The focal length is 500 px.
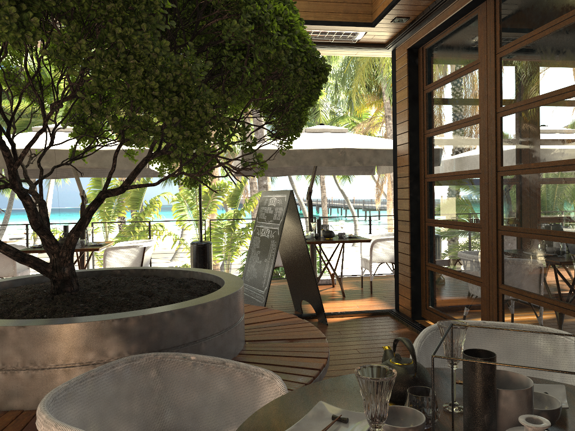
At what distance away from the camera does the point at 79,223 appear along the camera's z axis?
252cm

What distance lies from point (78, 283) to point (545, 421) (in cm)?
255

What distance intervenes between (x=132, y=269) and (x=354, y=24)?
123 inches

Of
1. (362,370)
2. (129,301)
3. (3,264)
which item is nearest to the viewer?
(362,370)

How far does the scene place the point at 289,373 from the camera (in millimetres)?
2257

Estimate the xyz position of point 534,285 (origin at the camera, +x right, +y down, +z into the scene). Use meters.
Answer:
(1.71, 0.55, 3.44)

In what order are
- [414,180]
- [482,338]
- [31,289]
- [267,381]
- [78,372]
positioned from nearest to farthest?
[267,381] → [78,372] → [482,338] → [31,289] → [414,180]

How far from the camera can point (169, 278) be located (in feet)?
10.6

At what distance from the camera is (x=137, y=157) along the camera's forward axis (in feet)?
17.6

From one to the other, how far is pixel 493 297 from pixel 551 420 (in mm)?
2918

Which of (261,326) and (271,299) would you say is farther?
(271,299)

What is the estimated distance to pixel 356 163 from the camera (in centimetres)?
574

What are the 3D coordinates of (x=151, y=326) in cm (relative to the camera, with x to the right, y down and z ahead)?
(-56, 50, 206)

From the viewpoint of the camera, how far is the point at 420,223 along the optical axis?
205 inches

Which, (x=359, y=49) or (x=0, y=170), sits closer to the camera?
(x=359, y=49)

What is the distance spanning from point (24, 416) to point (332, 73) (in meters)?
34.9

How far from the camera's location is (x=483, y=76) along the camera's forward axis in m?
3.98

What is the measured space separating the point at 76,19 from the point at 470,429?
3181mm

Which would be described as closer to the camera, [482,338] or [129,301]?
[482,338]

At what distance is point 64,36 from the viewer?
4.65 ft

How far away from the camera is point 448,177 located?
4.62 m

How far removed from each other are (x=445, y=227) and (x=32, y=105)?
364 centimetres

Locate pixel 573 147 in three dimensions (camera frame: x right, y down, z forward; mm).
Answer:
(1751, -357, 3053)
